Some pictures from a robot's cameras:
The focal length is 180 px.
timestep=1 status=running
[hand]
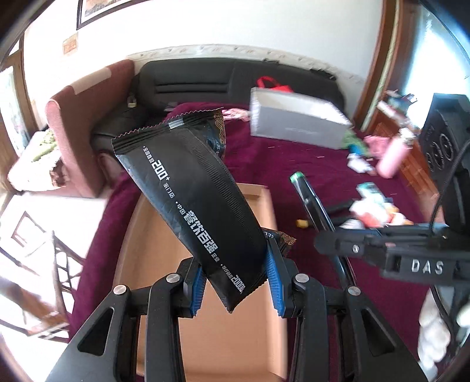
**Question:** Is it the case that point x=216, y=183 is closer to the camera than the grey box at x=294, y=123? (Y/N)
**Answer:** Y

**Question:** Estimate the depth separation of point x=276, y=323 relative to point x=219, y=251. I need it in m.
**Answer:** It's 0.101m deeper.

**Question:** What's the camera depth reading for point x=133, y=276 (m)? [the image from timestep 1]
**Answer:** Maybe 0.203m.

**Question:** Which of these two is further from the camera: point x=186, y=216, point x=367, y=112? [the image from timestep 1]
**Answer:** Point x=367, y=112 lies farther out.

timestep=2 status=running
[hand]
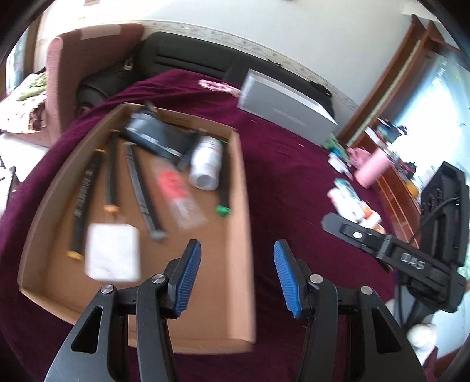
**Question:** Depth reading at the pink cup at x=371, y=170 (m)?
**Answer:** Depth: 0.456m.

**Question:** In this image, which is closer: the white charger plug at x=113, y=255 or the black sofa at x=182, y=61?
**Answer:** The white charger plug is closer to the camera.

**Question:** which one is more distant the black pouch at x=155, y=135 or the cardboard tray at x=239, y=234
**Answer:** Probably the black pouch.

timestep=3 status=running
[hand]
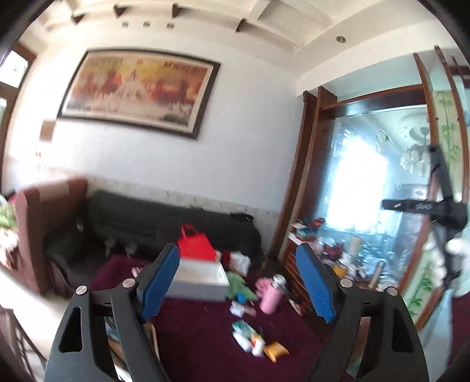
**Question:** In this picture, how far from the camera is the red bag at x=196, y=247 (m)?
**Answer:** The camera is 1.403m from the red bag at x=196, y=247.

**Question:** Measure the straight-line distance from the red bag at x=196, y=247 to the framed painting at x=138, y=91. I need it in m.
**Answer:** Just about 1.682m.

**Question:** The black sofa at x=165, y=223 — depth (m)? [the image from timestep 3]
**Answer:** Its depth is about 1.558m.

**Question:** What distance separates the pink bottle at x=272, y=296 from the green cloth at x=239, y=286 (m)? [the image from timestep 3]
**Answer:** About 0.194m apart.

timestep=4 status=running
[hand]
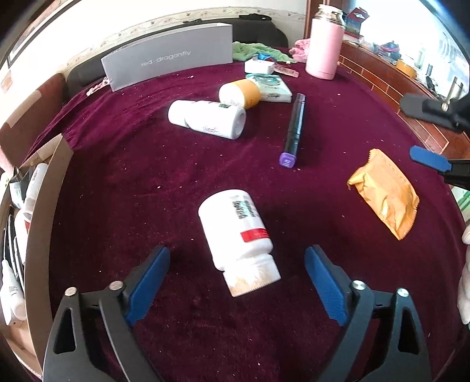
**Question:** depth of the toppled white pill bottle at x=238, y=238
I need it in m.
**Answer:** Its depth is about 0.088m.

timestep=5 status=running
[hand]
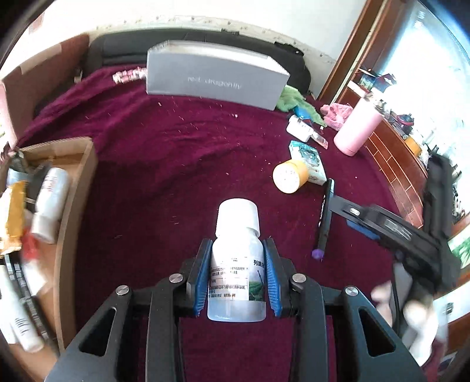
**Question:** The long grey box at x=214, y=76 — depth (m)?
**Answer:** The camera is 0.286m from the long grey box at x=214, y=76.

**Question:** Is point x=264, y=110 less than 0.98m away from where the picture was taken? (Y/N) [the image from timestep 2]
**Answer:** Y

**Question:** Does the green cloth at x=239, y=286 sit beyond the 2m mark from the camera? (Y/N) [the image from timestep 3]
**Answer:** N

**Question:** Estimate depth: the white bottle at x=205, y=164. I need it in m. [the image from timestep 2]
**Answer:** Estimated at 0.214m.

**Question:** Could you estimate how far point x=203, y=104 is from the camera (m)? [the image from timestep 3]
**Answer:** Approximately 1.700m.

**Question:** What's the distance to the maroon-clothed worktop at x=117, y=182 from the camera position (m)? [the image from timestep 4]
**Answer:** Depth: 0.148m.

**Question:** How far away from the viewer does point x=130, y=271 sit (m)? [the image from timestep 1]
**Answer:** Point x=130, y=271 sits about 0.203m away.

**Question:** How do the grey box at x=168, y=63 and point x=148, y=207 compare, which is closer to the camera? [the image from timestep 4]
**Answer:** Point x=148, y=207 is the nearer one.

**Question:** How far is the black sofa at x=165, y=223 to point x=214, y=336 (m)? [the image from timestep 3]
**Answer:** ~1.247m

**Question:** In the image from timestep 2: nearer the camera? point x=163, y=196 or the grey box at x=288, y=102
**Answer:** Closer: point x=163, y=196

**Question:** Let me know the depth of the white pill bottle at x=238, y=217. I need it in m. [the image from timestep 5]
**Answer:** I'd estimate 0.113m.

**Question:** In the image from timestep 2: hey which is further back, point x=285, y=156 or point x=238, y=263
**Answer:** Point x=285, y=156, I'd say.

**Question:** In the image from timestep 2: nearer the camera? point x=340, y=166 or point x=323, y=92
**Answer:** It looks like point x=340, y=166 is nearer.

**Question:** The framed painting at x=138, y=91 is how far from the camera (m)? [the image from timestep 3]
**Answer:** Looks like 1.452m.

